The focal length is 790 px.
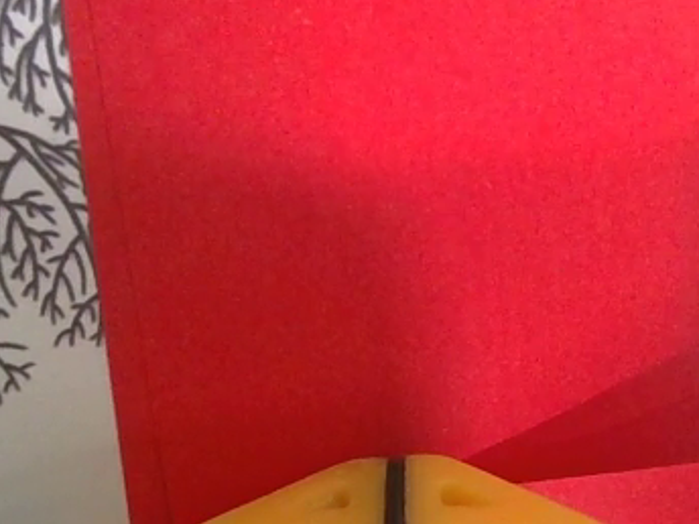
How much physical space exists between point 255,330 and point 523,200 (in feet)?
0.12

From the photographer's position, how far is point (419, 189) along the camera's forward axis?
9.0 cm

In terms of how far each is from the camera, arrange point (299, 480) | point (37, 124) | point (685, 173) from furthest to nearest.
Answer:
point (685, 173)
point (299, 480)
point (37, 124)

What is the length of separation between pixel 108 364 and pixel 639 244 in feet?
0.24

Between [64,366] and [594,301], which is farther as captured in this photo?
[594,301]

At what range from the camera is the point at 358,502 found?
7.9 cm

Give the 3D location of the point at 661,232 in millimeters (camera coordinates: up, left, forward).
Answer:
(4, -45, 113)

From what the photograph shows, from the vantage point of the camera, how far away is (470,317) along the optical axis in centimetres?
9.8

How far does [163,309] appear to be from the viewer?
0.08 meters

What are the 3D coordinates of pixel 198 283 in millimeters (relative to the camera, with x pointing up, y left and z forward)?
(-2, 15, 80)

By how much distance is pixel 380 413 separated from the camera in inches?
3.69

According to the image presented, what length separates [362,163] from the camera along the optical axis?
0.09 m

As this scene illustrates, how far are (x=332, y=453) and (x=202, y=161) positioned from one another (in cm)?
3.7

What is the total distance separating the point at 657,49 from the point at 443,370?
53 mm

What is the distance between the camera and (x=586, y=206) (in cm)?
10.4

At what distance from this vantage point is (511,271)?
10.0 cm

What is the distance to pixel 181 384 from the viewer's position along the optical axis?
81 mm

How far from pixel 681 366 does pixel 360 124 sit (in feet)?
0.22

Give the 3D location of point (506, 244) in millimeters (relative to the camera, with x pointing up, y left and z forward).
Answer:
(2, -20, 98)

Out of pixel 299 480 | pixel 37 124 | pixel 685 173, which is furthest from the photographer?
pixel 685 173
